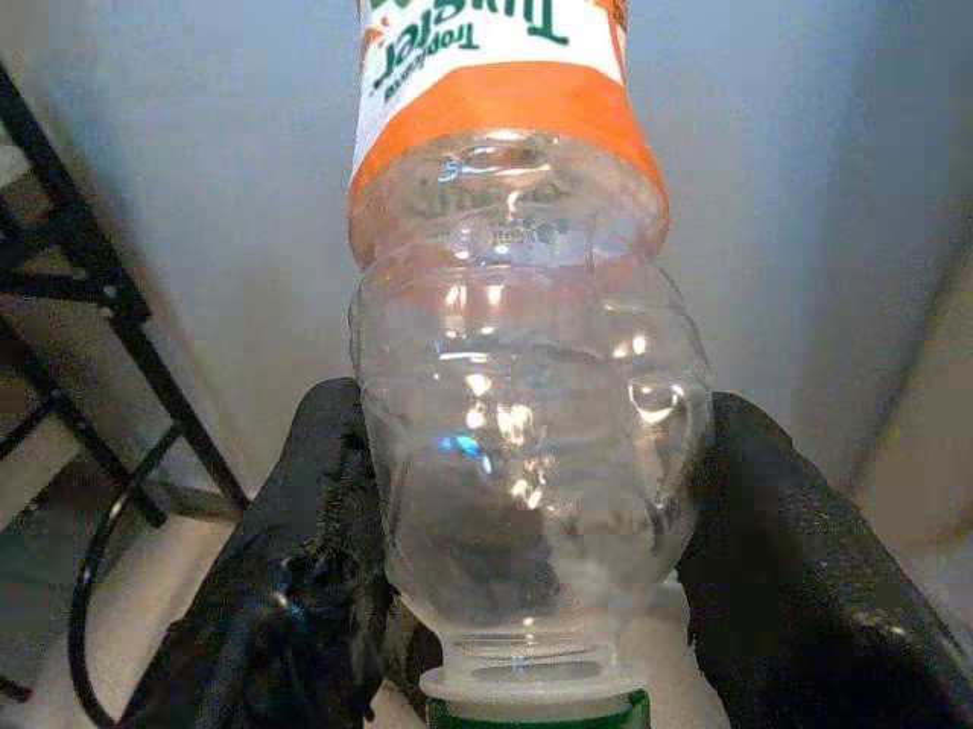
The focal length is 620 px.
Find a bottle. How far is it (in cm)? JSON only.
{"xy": [528, 357], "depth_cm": 7.3}
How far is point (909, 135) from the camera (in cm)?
36.0
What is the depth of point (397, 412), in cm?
7.3
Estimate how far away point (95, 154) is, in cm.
55.8
